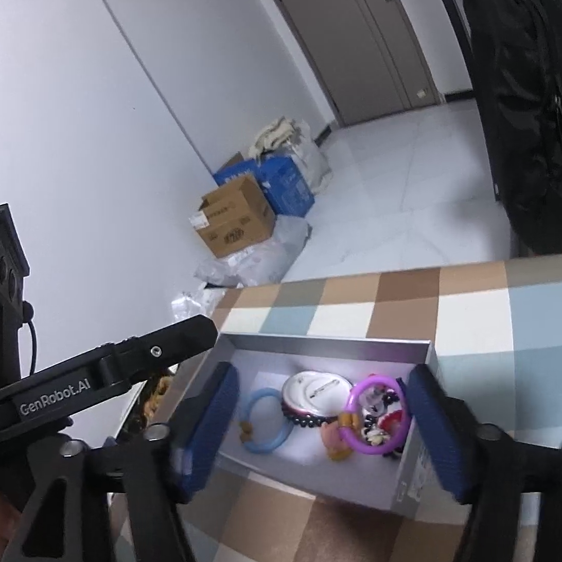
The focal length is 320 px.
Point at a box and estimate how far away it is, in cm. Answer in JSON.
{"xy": [234, 216], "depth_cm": 111.7}
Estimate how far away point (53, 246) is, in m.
0.714
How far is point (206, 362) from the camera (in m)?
0.248
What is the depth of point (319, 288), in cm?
35.5
